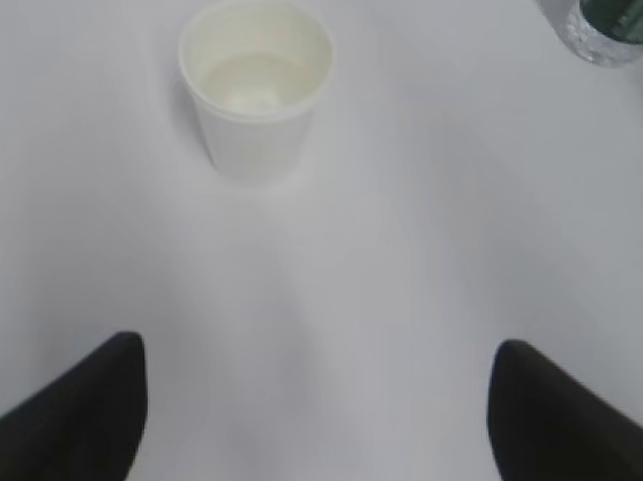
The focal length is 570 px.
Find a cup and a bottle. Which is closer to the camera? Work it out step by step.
Cup: at (256, 54), depth ~ 29.6 cm
Bottle: at (630, 2), depth ~ 34.7 cm
Comparison: 29.6 < 34.7
Closer to the camera: cup
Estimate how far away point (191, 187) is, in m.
0.32
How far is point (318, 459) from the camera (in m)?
0.26
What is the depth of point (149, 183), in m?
0.32
